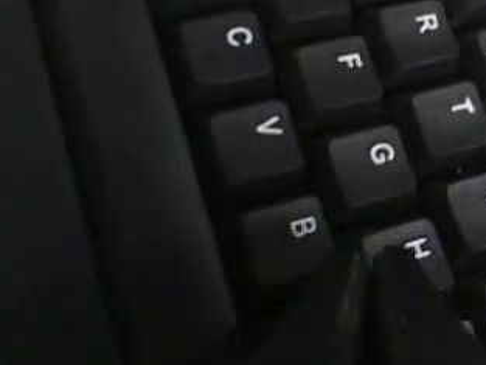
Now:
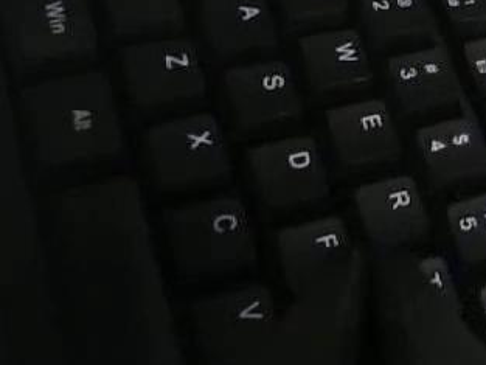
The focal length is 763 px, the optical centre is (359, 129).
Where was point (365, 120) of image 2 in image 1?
out of view
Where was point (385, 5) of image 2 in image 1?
out of view
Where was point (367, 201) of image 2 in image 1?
[392, 22]
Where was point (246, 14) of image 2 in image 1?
out of view
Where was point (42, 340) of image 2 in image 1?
[45, 146]
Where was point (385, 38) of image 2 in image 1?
out of view
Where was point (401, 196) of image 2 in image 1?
[429, 19]
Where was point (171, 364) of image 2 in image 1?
[184, 174]
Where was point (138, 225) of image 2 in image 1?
[146, 34]
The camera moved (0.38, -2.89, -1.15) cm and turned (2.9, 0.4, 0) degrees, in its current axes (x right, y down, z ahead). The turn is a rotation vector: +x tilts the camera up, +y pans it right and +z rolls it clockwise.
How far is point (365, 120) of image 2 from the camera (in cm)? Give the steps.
Same point in image 1: out of view, so can't triangulate
Depth by eye ≈ 17.1 cm
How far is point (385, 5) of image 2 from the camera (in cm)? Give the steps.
Same point in image 1: out of view, so can't triangulate
Depth by eye ≈ 18.5 cm
